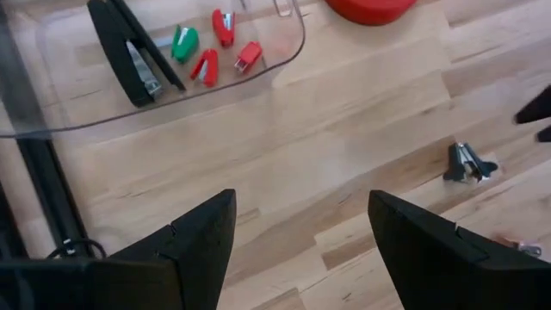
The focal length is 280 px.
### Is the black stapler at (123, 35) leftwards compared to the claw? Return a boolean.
true

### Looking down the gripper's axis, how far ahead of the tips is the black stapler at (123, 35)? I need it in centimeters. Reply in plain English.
Projected onto the approach axis, the distance from the fingertips to the black stapler at (123, 35) comes to 20.9cm.

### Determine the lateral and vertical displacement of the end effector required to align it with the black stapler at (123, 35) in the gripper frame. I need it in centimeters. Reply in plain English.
The alignment correction needed for the black stapler at (123, 35) in the end effector's frame is 16.8cm left and 7.6cm up.

